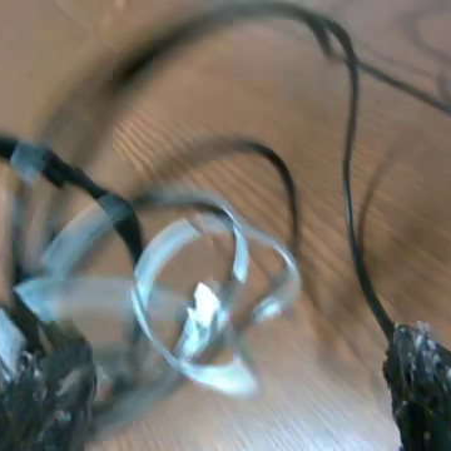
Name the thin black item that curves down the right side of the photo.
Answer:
It is a thin black cable or cord.
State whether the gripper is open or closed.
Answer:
Open
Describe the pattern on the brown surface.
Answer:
Wood grain lines
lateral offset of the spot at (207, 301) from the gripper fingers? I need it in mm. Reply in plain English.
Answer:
Just about 20 mm left.
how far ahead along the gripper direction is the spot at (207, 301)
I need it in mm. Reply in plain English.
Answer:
Roughly 208 mm ahead of the tips.
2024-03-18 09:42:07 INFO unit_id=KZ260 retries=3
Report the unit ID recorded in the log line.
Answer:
The unit ID is KZ260.
